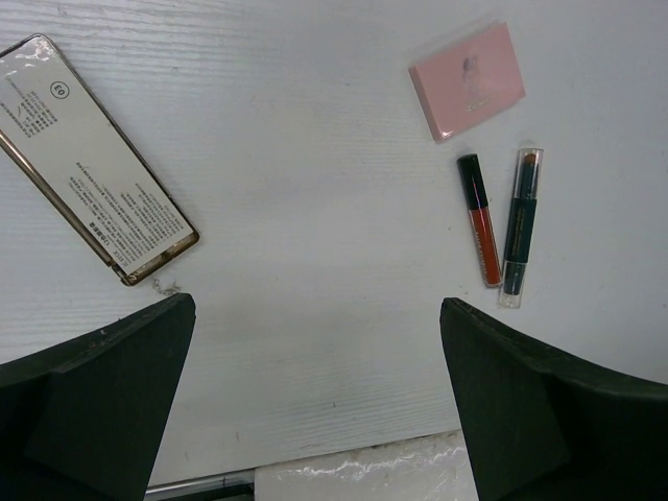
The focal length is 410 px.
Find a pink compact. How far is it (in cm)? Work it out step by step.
Pixel: (470, 82)
Endpoints: (454, 48), (487, 117)
Size in pixels = sqrt((487 - 454)**2 + (117 - 48)**2) = 76 px
Real size ~ 5.1 cm
Depth = focal length * real size / size in pixels = 410 * 5.1 / 76 = 27.5 cm
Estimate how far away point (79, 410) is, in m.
0.084
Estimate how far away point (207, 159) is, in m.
0.242
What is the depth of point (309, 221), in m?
0.268
